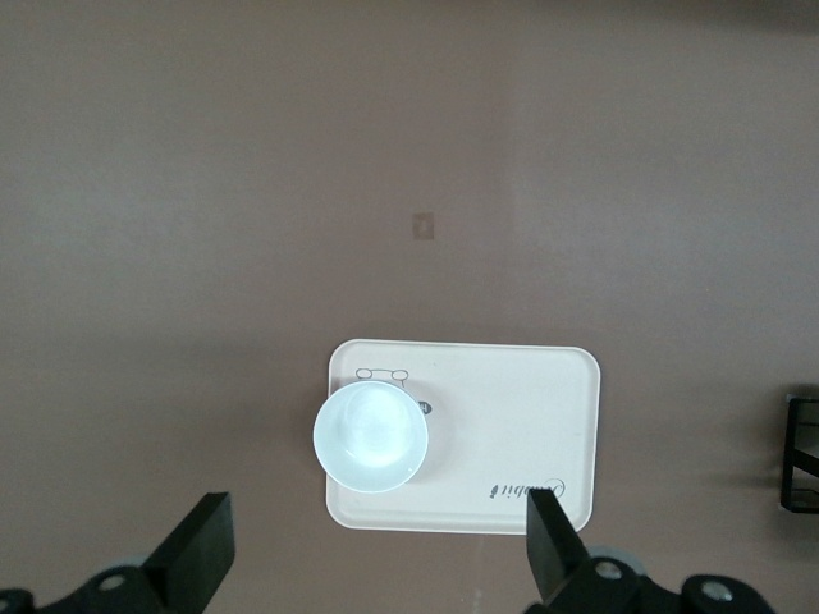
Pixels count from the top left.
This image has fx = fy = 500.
In the left-right direction, the white bowl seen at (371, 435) is displaced from the claw by 37 mm to the left.
The Euclidean distance from the gripper fingertips to the tray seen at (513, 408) is 425 mm.
For the fingertips to be even with the white bowl, the arm must advance 383 mm.
